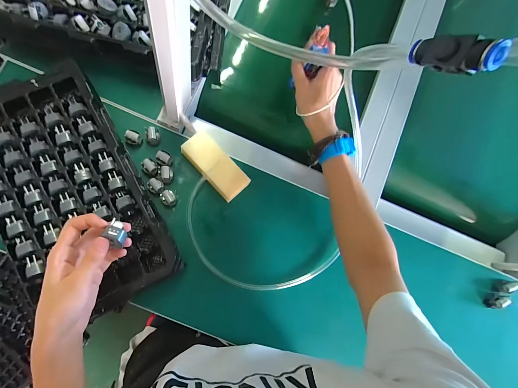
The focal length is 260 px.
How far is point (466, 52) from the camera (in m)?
0.147
